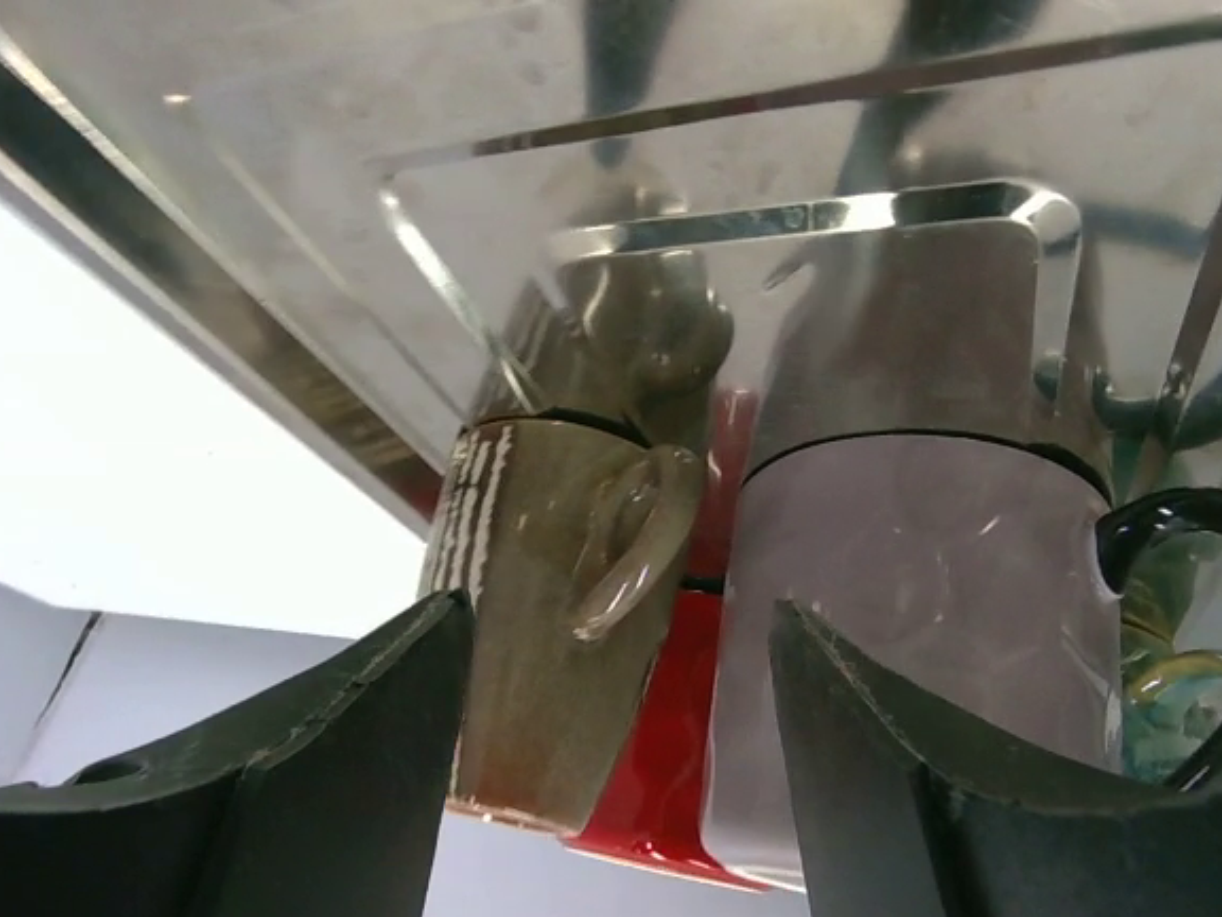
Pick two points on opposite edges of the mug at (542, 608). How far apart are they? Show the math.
Actual size ≈ 8.6 cm
Edge pixels: (490, 817), (588, 428)
Size in pixels = √((588 - 490)² + (817 - 428)²) = 401 px
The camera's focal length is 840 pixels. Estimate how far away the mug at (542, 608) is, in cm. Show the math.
Distance = focal length × actual size / size in pixels = 840 × 8.6 / 401 = 18.0 cm
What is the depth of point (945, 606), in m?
0.155
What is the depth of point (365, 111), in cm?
12.5
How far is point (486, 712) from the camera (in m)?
0.172
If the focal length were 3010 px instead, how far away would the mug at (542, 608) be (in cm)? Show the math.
Distance = focal length × actual size / size in pixels = 3010 × 8.6 / 401 = 64.6 cm
